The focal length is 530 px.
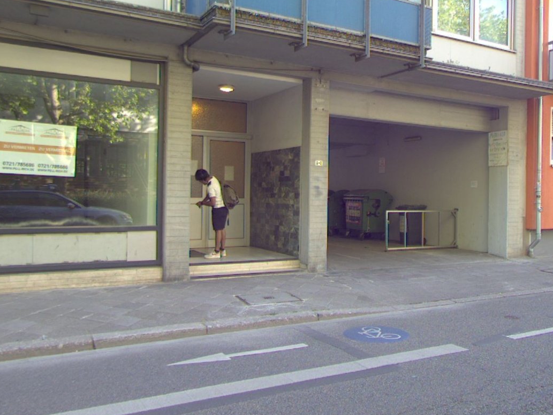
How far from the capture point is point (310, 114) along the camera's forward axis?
9.39 m

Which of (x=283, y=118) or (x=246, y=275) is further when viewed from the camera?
(x=283, y=118)

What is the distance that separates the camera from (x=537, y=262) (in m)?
10.8

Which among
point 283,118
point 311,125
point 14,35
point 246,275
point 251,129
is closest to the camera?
point 14,35

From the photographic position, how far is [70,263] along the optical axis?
7813 mm

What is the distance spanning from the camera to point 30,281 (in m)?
7.51

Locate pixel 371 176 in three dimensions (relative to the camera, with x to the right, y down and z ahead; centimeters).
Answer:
(300, -93, 1651)

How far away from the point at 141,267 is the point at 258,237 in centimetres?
355

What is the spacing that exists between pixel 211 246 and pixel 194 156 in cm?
236

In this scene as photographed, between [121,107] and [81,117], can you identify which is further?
[81,117]

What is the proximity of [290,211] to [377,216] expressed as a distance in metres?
6.07

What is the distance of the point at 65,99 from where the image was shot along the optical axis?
992 cm

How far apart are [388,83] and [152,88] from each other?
4.48 metres

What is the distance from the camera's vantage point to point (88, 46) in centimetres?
779

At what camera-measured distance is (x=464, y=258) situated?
1105 cm

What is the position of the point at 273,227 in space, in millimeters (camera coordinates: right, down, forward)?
(-49, 375, 10585)

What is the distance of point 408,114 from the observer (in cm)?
1112

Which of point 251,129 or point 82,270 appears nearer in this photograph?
point 82,270

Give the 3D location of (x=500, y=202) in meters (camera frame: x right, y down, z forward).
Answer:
(5.17, -0.11, 11.86)

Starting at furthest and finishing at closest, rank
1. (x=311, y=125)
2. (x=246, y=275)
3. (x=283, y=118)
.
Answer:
(x=283, y=118) → (x=311, y=125) → (x=246, y=275)

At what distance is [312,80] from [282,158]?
5.18 feet

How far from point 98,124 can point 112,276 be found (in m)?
6.49

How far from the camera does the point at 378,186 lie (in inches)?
598
